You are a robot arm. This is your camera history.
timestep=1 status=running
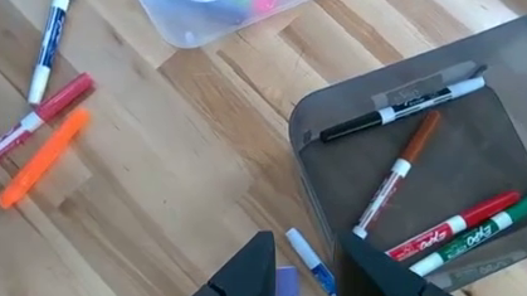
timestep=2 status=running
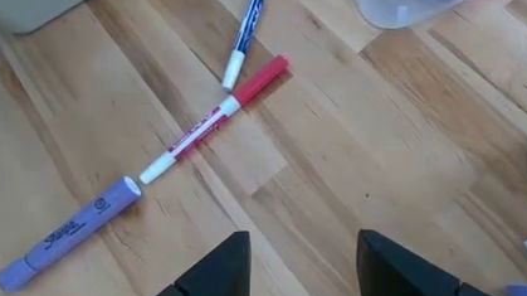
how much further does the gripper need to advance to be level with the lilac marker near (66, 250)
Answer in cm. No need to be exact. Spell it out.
Sixteen centimetres
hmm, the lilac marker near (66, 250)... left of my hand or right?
Left
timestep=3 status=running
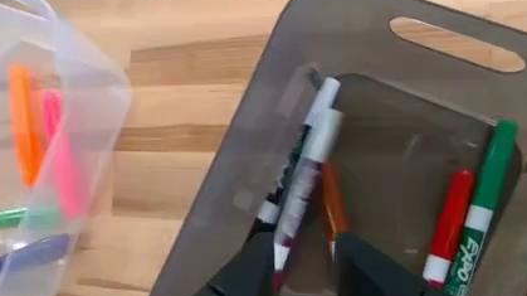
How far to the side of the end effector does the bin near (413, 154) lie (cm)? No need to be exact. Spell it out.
Seven centimetres right
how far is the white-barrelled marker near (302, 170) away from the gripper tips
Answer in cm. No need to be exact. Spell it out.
Twelve centimetres
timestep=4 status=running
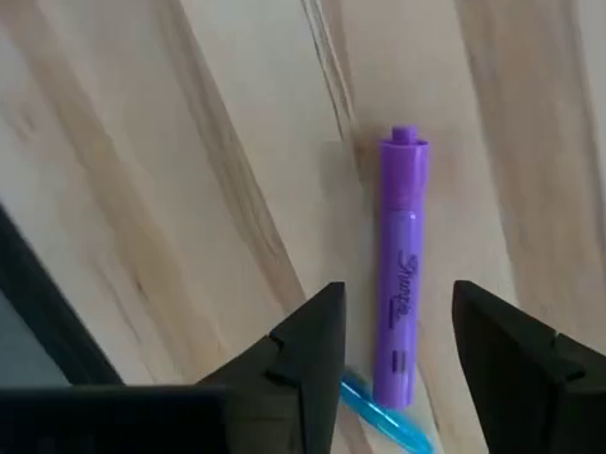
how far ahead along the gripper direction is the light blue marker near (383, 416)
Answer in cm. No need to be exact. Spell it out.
Five centimetres
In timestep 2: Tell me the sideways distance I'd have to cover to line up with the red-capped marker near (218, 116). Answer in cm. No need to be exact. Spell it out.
Five centimetres left
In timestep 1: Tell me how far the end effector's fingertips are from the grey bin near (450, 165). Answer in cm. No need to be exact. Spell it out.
Twenty-four centimetres
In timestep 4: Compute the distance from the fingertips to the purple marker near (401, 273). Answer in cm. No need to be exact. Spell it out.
Five centimetres
